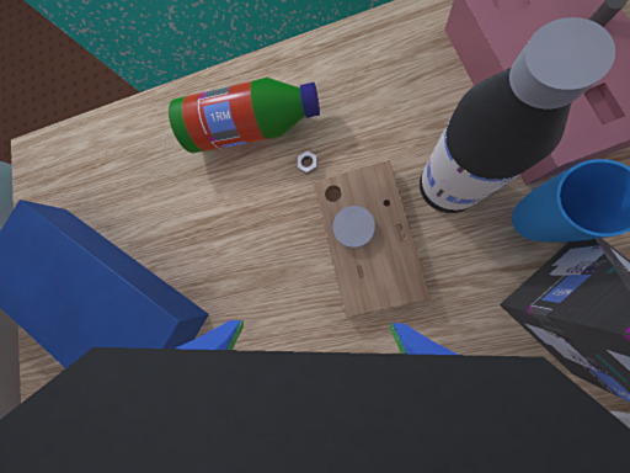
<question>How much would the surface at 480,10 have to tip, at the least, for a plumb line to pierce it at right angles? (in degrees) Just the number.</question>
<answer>1</answer>
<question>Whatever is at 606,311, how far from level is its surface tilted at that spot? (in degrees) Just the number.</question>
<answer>90</answer>
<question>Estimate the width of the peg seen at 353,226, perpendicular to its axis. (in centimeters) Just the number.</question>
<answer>3.8</answer>
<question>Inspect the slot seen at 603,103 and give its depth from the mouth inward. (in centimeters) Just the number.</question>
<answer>0.7</answer>
